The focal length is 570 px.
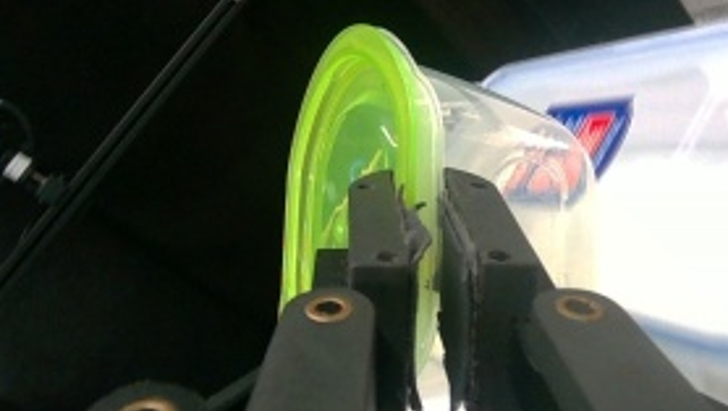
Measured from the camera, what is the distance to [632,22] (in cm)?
140.6

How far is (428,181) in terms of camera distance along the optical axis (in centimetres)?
10.5

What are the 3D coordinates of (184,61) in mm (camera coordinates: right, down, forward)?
(-366, -294, 1151)

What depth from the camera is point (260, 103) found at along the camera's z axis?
4.149 ft

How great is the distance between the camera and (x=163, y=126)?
1.18m

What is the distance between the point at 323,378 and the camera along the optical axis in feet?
0.20

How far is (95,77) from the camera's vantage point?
110.2 centimetres

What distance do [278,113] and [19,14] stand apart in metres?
0.53

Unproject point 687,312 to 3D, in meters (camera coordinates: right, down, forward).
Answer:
(0.083, 0.028, 0.146)

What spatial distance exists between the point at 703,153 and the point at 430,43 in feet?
4.30

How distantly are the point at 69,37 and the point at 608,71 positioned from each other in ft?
3.62

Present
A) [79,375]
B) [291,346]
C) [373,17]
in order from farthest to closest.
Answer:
[373,17] → [79,375] → [291,346]

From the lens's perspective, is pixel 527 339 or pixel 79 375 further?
pixel 79 375

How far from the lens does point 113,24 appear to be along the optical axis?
110.2 cm

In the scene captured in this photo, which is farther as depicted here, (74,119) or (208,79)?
(208,79)

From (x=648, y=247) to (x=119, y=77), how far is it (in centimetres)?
114.1

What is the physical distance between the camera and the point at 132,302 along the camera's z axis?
3.965ft

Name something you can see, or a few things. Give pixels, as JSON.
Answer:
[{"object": "green lid", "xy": [339, 153]}]
